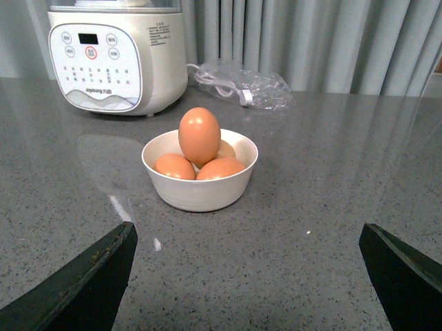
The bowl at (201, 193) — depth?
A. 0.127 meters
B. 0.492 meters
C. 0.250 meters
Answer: C
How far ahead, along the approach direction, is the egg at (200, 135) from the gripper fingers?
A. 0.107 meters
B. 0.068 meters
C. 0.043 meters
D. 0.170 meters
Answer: D
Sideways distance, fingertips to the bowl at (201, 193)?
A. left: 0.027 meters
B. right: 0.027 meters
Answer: A
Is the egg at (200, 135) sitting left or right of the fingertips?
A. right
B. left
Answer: B
